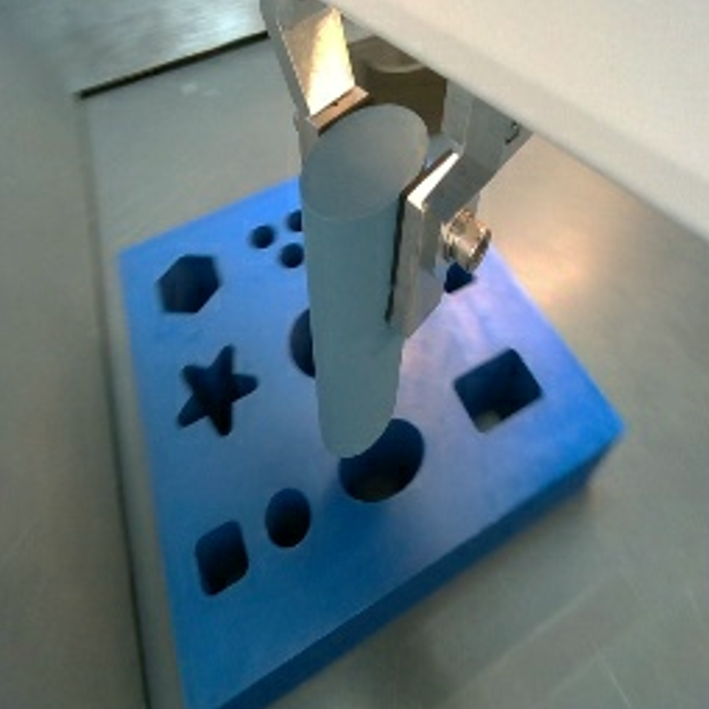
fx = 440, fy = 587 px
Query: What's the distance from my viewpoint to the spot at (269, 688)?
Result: 19.2cm
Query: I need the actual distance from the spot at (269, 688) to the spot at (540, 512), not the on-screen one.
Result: 15.7cm
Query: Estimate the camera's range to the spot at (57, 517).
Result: 22.4cm
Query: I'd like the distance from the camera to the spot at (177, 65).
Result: 51.1cm
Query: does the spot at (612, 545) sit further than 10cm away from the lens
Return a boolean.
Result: true
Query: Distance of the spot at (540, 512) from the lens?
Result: 24.4cm
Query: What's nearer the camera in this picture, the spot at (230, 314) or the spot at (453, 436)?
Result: the spot at (453, 436)
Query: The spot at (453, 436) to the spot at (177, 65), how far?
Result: 48.2cm
